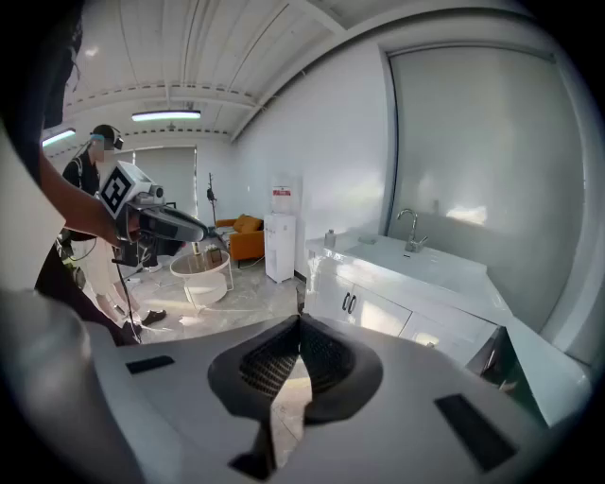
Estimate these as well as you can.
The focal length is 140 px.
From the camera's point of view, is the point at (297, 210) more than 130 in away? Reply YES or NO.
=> NO
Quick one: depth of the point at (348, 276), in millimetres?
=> around 701 mm
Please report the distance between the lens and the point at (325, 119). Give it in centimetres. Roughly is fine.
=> around 115 cm
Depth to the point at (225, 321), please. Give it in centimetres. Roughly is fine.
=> around 111 cm
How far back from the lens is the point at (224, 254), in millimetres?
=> around 1433 mm
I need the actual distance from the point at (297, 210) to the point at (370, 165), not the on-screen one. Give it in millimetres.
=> around 959 mm
